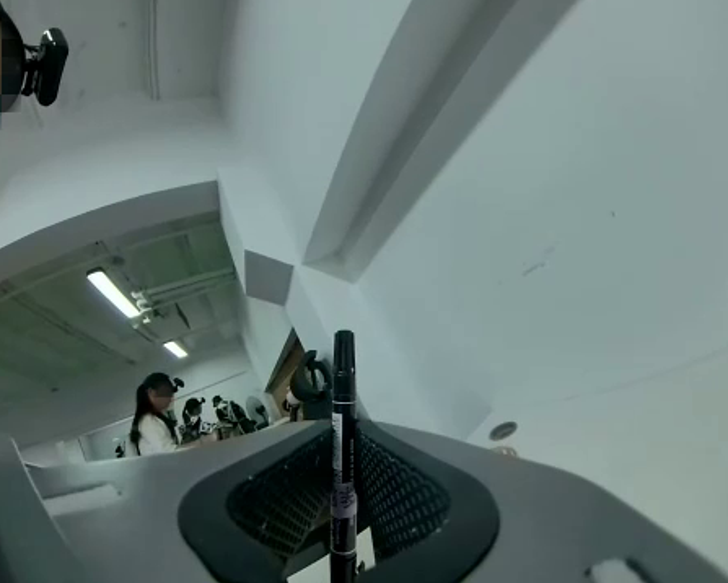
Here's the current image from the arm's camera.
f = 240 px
In terms of distance from the camera, by what margin does the spot at (183, 342) exceed the spot at (233, 173)? Give it in m. Leave out the unit. 3.250
What distance separates the spot at (538, 186) from the camera? Give it in m. Leave out the unit. 0.376
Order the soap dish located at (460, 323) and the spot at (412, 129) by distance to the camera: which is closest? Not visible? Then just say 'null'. null
Where in the image do you see a black marker, and how far from the camera (in m)? Not visible? Then just say 'null'. (341, 381), 0.105m
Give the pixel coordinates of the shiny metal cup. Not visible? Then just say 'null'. null
